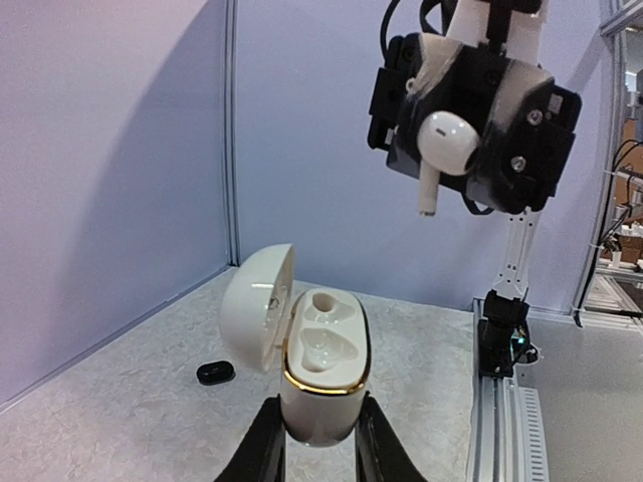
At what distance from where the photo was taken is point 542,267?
73.5 cm

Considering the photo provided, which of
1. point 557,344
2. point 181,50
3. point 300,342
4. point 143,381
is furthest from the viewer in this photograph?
point 181,50

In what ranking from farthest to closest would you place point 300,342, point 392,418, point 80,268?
point 80,268 → point 392,418 → point 300,342

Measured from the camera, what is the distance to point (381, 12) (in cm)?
71.1

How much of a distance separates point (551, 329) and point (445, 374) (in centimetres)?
34.5

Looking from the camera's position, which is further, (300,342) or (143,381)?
(143,381)

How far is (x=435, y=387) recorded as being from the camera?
1.763ft

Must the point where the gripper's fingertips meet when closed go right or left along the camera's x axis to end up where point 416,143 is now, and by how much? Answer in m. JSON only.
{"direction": "right", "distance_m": 0.026}

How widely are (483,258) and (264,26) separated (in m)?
0.863

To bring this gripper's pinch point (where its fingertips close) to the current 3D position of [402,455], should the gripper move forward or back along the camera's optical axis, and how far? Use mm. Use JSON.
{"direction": "back", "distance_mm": 29}

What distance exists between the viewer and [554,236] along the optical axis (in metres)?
0.703

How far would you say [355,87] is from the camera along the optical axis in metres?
0.798

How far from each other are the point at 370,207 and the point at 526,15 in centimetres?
76.4

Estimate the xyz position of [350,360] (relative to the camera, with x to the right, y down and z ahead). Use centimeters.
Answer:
(0.8, 3.1, 8.1)

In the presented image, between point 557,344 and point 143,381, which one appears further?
point 557,344

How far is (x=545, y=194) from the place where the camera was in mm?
141

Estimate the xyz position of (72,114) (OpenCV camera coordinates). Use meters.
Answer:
(-0.465, -0.230, 0.504)

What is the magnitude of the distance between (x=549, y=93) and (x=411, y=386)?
1.794ft

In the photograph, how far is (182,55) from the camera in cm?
73.7

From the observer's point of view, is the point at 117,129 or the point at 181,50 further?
the point at 181,50

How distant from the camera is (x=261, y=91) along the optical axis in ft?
2.944

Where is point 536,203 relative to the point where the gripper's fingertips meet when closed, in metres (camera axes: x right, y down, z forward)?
(0.107, -0.069, 0.053)

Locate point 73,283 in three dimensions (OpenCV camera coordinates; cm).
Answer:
(-49.0, 9.5, 56.0)

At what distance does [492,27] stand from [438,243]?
75.0 centimetres

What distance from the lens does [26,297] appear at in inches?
18.06

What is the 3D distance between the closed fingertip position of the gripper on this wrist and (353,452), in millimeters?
410

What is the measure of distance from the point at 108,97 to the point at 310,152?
526mm
